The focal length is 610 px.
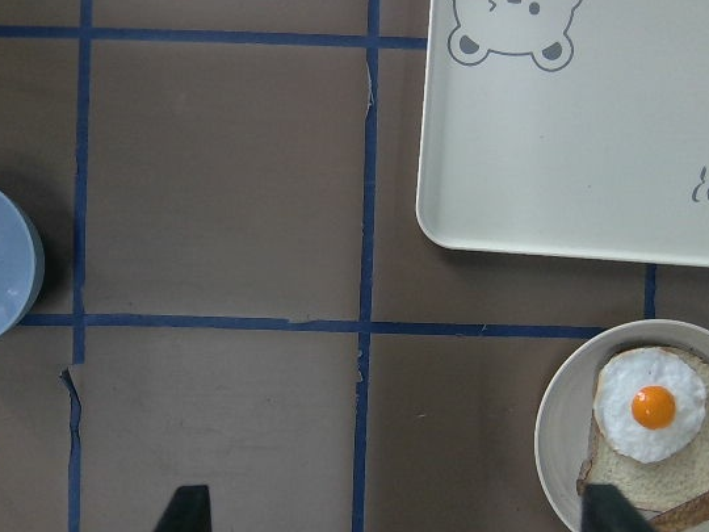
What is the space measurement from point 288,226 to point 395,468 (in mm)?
224

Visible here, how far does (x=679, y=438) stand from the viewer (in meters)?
0.489

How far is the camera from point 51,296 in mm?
507

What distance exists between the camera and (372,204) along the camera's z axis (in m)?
0.512

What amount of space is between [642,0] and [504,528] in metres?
0.459

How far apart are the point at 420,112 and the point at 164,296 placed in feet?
0.868

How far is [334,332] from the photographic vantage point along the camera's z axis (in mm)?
511

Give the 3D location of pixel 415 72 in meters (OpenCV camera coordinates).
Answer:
(0.051, -0.161, 0.512)

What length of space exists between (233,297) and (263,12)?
9.43 inches

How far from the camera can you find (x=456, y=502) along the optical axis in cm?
51.3

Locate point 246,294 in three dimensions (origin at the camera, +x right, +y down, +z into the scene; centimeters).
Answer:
(-9.1, 2.4, 51.0)

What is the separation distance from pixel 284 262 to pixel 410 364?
0.137 m

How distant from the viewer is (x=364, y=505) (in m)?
0.511

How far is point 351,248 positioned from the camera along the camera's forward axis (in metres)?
0.511

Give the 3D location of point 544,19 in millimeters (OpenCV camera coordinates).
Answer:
(158, -206, 513)

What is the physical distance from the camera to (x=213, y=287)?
1.671 feet

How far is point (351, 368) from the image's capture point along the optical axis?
511 mm

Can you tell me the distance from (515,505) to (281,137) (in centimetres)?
36.8
